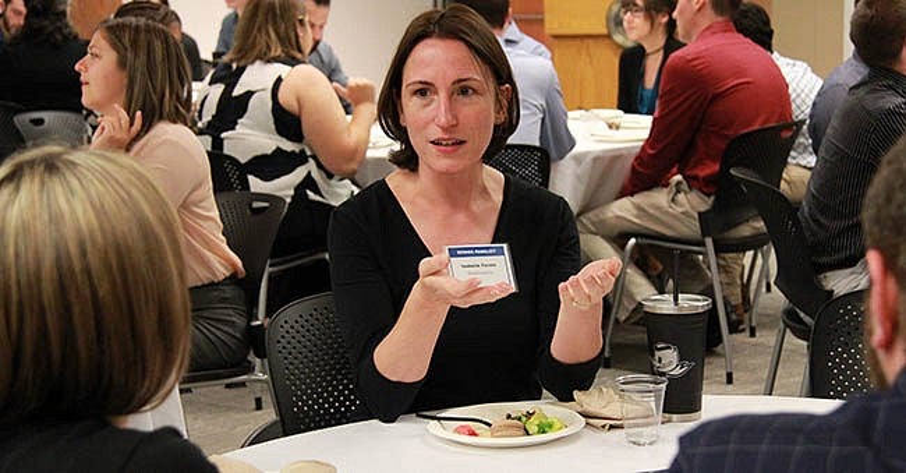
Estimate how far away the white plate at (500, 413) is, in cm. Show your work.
Edge pixels: (426, 429), (585, 419)
Actual size ≈ 25.3 cm
Apparent size = √((585 - 426)² + (429 - 419)²) = 159 px
Focal length ≈ 1350 px
Distance = focal length · actual size / apparent size = 1350 · 25.3 / 159 = 214.8 cm
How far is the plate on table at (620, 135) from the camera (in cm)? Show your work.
Edge pixels: (591, 136), (647, 136)
Actual size ≈ 24.2 cm
Apparent size = 647 - 591 = 56 px
Distance = focal length · actual size / apparent size = 1350 · 24.2 / 56 = 583.4 cm
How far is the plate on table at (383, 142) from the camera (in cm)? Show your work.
Edge pixels: (368, 145), (395, 144)
Actual size ≈ 11.5 cm
Apparent size = √((395 - 368)² + (145 - 144)²) = 27 px
Distance = focal length · actual size / apparent size = 1350 · 11.5 / 27 = 575.0 cm
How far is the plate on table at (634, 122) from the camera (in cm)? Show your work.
Edge pixels: (621, 121), (651, 122)
Actual size ≈ 14.1 cm
Apparent size = √((651 - 621)² + (122 - 121)²) = 30 px
Distance = focal length · actual size / apparent size = 1350 · 14.1 / 30 = 634.5 cm
